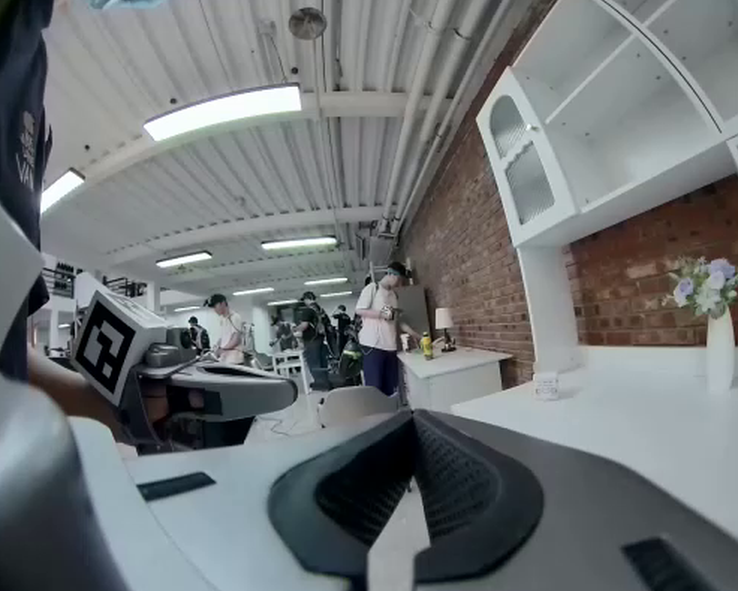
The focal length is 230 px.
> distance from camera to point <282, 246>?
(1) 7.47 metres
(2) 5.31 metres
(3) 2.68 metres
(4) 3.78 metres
4
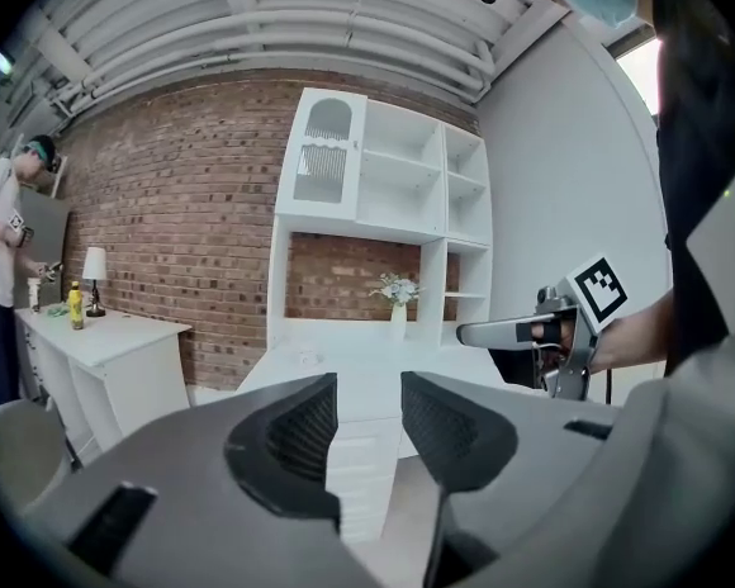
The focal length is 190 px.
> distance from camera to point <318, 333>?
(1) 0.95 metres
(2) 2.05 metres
1
